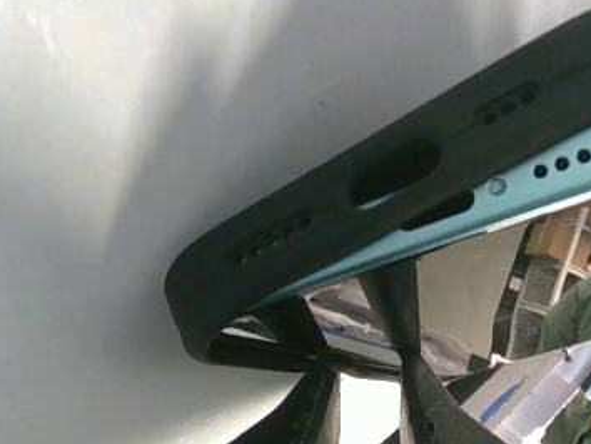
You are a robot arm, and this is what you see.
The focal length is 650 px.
Q: Next, the distance between point (207, 112) and the black phone case at (468, 104). (in inches)
A: 1.4 inches
Q: What is the Euclidean distance between point (114, 416) and point (588, 161), in inches?
A: 3.0 inches
Q: How far from the camera would you say the black phone case at (468, 104) is, in inches?
A: 3.4 inches
Q: How far away does point (114, 416) sit from the point where this was shot, in inches?
A: 3.7 inches
Q: I'm wondering how far point (510, 85) is from point (85, 186). (in inches)
A: 2.1 inches
Q: What distance is point (207, 112) from the camera at, in inches?
A: 3.0 inches
Q: From point (261, 100), how far is point (561, 306), in inches?
A: 3.1 inches
Q: Which of point (85, 186) and point (561, 306) is at the front, depth-wise?
A: point (85, 186)
